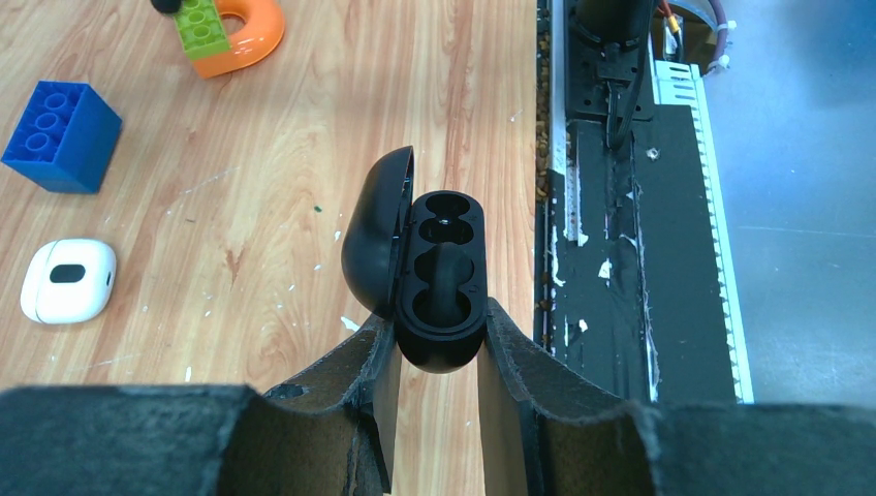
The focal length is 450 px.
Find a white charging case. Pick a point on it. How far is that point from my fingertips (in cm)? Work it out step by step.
Where the fingertips would meet: at (441, 304), depth ≈ 14.9 cm
White charging case: at (71, 271), depth ≈ 26.7 cm
Ahead = object depth - fingertip depth = 26.7 - 14.9 = 11.8 cm
Right of the fingertips ≈ -22.5 cm
Down from the fingertips ≈ -0.6 cm
Total distance = √(ahead² + right² + down²) = √(11.8² + (-22.5)² + (-0.6)²) = 25.4 cm
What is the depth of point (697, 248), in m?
0.315
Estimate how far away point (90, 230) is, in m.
0.302
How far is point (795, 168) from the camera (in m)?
0.347
